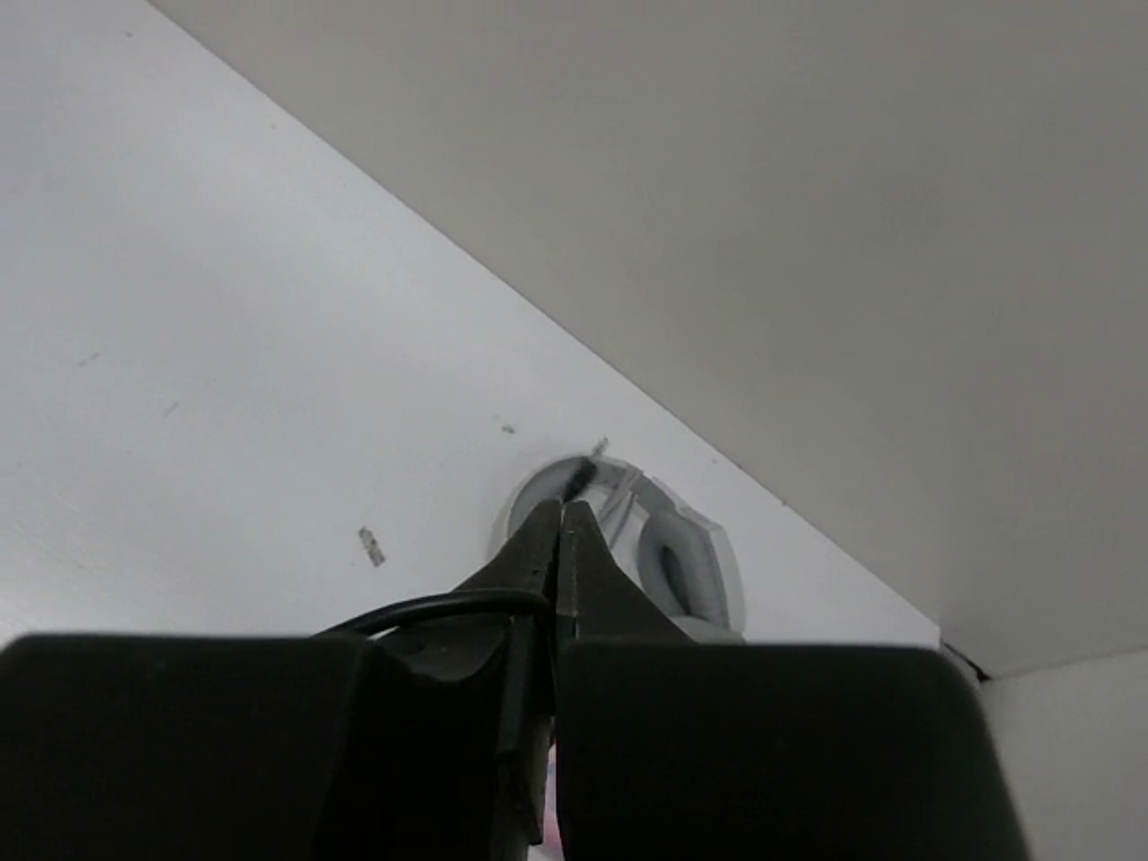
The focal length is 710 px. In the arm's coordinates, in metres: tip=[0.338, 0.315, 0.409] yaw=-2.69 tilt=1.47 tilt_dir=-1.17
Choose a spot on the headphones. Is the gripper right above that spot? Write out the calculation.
Headphones: at (684, 560)
Spot straight below the gripper: (317, 764)
Offset right in the picture ≈ 0.242 m
Offset up in the picture ≈ 0.157 m
Picture right, in the arm's axes = (cos(yaw), sin(yaw)) = (cos(-2.69), sin(-2.69)) = (-0.900, -0.436)
Picture up, in the arm's axes = (-sin(yaw), cos(yaw)) = (0.436, -0.900)
Move = offset right · picture right + offset up · picture up = 0.242 · (-0.900, -0.436) + 0.157 · (0.436, -0.900) = (-0.149, -0.247) m
New position = tip + move = (0.338, 0.315) + (-0.149, -0.247) = (0.189, 0.068) m
Length of the move = √((-0.149)² + (-0.247)²) = 0.288 m
Lined up (within 0.02 m)? 0.288 ≥ 0.02, so no
